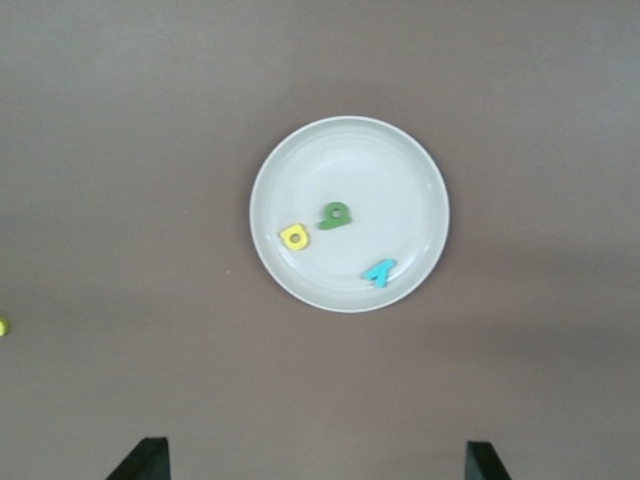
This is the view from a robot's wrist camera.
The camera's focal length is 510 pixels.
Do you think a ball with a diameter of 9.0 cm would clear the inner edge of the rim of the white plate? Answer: yes
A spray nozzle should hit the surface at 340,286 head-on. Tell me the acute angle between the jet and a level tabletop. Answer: 71°
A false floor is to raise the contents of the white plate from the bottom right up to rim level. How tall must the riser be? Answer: 1.7 cm
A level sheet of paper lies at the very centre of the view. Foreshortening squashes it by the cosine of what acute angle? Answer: 13°
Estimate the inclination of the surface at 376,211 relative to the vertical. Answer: 88°
